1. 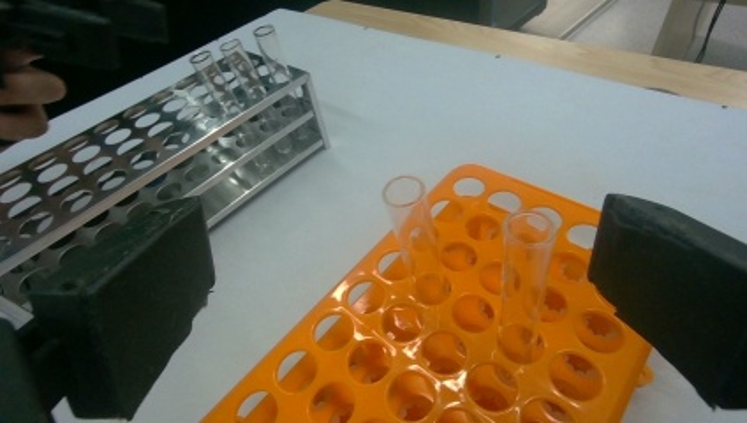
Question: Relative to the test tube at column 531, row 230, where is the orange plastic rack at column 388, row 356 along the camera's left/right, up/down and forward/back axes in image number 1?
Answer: left by 0.042 metres, down by 0.056 metres, forward by 0.044 metres

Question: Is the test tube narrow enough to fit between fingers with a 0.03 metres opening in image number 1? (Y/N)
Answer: Y

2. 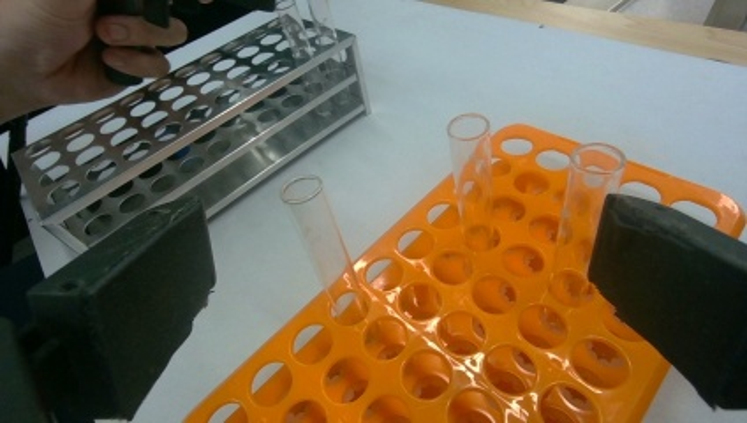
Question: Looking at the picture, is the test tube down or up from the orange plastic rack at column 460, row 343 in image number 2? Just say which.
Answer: up

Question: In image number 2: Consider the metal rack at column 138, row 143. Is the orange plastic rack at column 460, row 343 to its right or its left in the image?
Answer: right

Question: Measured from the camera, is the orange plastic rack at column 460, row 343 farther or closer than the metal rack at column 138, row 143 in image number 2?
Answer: closer

